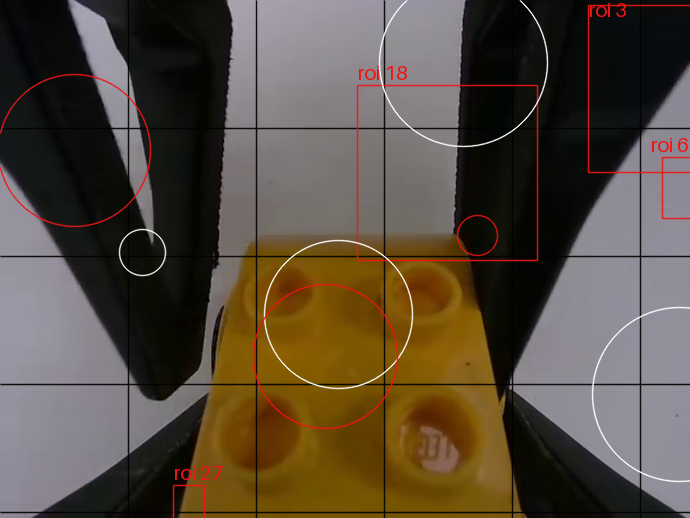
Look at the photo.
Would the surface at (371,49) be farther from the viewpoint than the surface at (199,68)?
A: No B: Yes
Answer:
B
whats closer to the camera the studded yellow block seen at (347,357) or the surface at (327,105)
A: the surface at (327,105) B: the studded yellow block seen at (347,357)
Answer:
B
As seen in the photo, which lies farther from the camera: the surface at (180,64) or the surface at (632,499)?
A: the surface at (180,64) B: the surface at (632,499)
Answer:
A
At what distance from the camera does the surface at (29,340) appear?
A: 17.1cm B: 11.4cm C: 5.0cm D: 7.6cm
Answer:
B
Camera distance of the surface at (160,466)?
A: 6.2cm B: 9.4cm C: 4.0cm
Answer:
A
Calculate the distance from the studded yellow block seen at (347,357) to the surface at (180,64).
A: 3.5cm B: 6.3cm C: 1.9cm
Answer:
B
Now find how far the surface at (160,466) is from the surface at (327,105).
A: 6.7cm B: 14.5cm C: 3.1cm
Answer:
B
